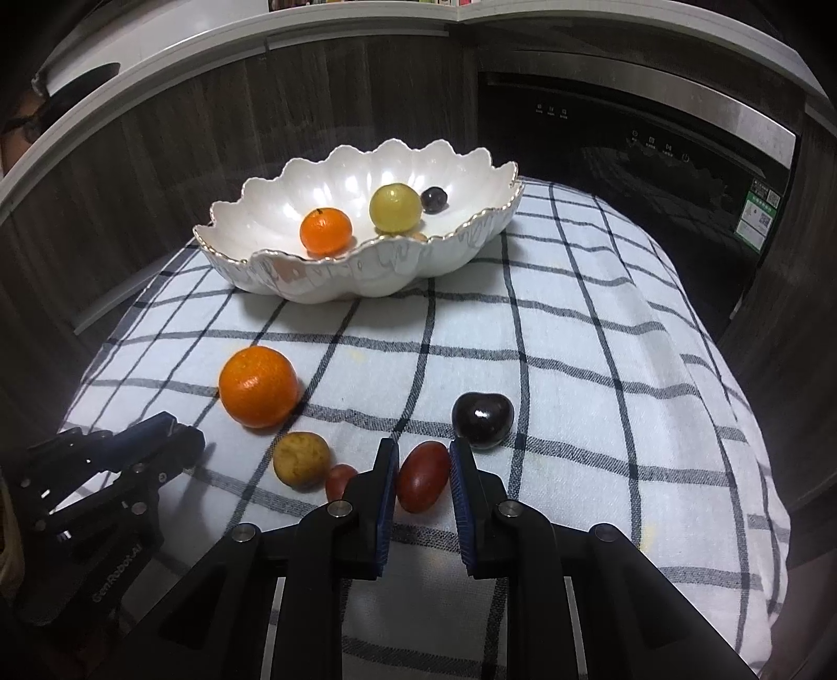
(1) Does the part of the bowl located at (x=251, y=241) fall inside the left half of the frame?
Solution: Yes.
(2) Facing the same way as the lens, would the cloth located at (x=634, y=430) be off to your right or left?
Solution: Right.
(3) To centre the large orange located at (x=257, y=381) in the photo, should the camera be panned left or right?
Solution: Left.
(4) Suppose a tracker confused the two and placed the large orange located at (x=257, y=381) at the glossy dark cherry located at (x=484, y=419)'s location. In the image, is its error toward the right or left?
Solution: Right.
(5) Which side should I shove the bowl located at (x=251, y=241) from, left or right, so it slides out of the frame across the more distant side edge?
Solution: Left.
